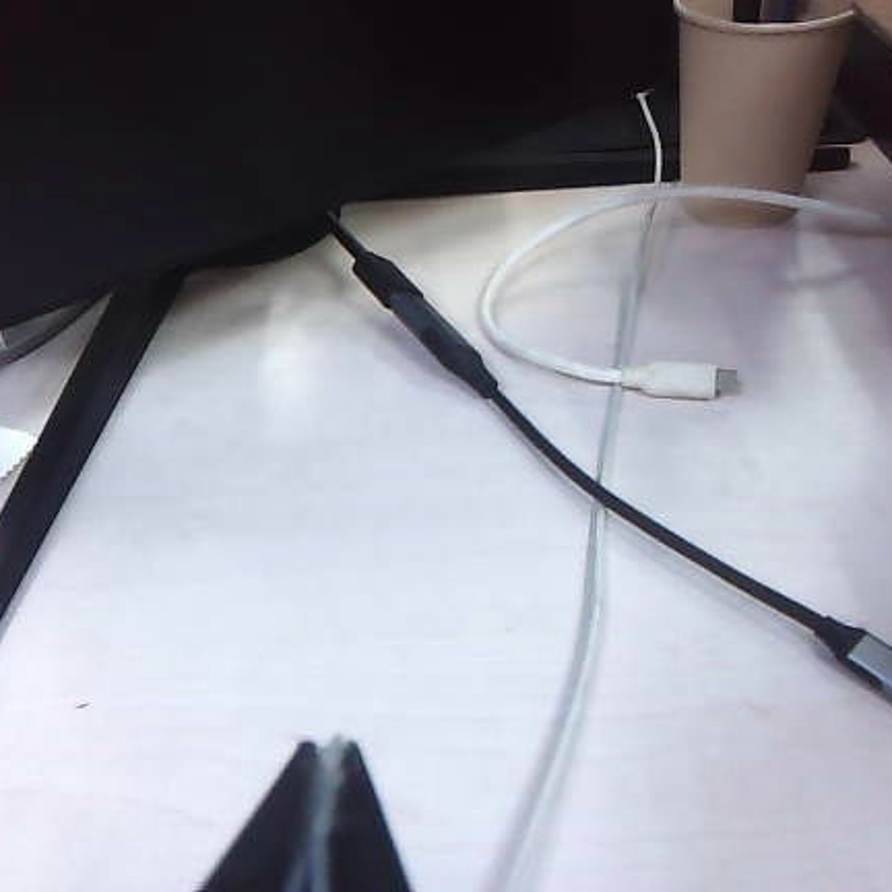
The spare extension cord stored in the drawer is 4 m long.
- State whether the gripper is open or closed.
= Closed
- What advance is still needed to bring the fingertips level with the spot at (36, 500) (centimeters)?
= 18.6
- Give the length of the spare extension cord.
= 4 m
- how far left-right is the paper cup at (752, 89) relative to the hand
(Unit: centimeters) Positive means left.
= -14.1
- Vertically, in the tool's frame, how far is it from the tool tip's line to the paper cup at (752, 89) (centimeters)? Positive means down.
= -0.3
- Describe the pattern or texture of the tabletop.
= It is pale with a faint, streaky wood-like grain.
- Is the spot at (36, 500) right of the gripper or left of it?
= left
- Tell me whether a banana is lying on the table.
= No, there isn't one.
